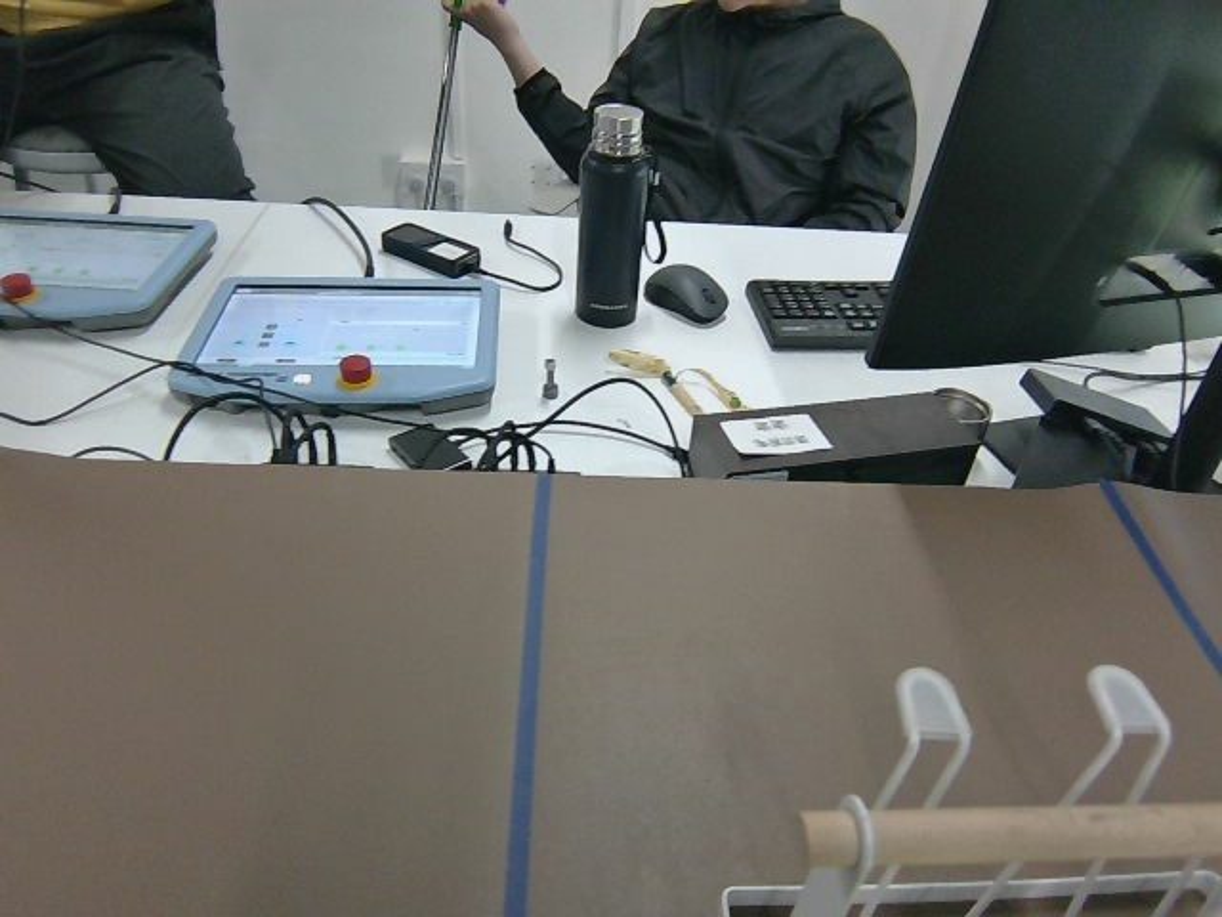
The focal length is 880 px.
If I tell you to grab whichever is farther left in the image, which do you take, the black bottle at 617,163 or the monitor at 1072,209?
the black bottle
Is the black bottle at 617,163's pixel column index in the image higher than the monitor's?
no
